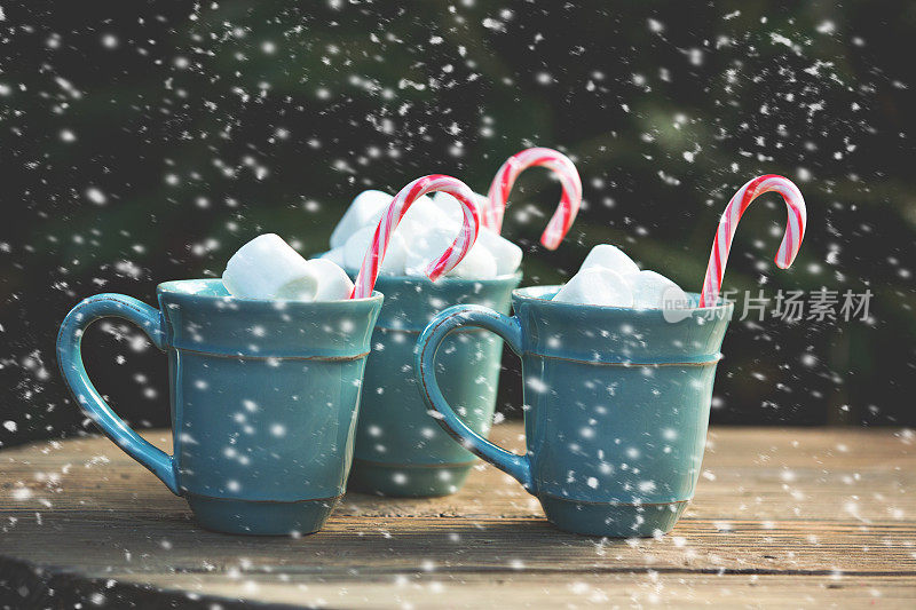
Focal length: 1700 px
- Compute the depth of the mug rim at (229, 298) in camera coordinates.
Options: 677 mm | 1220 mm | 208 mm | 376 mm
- 677 mm
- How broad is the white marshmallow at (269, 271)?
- 27 mm
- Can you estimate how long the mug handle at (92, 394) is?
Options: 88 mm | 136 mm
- 88 mm
